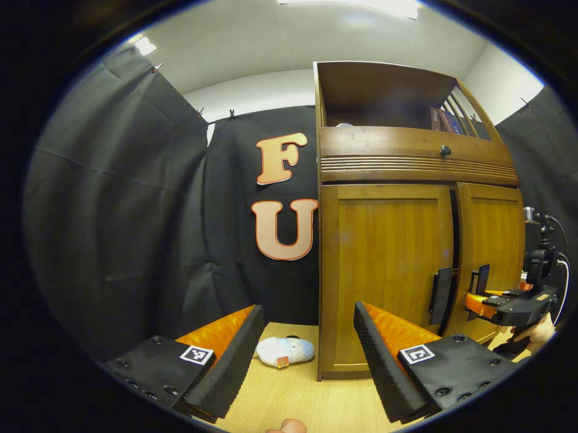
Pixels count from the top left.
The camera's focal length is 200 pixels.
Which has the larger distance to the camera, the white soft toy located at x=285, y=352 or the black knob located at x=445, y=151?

white soft toy

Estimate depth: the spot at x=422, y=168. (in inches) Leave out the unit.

13

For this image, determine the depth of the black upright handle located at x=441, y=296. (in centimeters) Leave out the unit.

26

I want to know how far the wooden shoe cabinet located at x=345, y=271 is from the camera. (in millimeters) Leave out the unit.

345

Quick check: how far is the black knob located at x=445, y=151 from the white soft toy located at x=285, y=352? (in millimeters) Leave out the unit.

764

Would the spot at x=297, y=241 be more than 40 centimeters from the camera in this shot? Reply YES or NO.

YES

